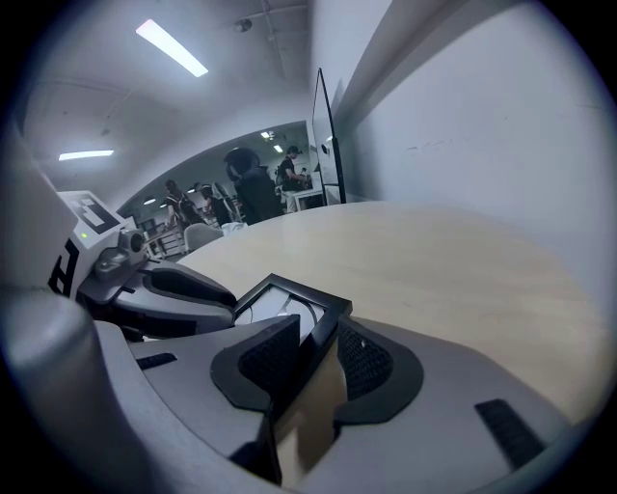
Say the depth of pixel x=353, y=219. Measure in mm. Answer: 443mm
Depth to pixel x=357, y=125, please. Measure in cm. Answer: 102.5cm
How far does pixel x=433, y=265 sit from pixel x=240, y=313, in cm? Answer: 25.3cm
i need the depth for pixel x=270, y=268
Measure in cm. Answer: 26.0cm
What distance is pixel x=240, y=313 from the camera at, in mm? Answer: 142mm
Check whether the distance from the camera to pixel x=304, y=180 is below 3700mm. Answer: Yes
